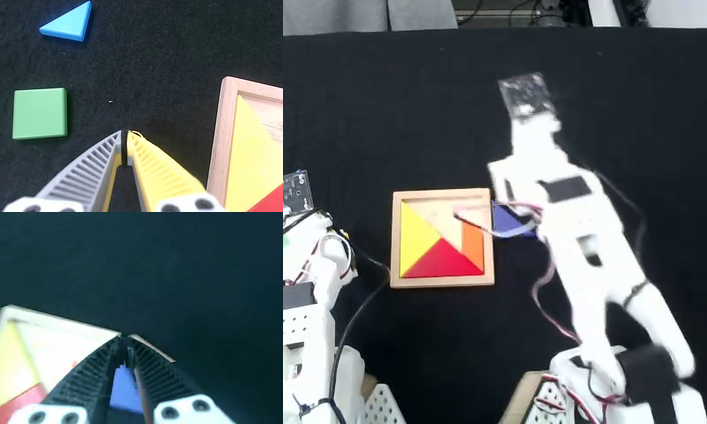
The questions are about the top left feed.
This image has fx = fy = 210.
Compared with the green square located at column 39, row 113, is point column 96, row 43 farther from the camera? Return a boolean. True
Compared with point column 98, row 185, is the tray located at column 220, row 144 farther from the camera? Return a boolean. True
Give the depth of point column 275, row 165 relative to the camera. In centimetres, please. The camera is 16.1 centimetres from point column 275, row 165.
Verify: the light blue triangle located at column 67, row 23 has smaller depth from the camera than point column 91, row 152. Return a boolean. False
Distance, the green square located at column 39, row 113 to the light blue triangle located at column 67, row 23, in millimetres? Estimated: 75 millimetres.
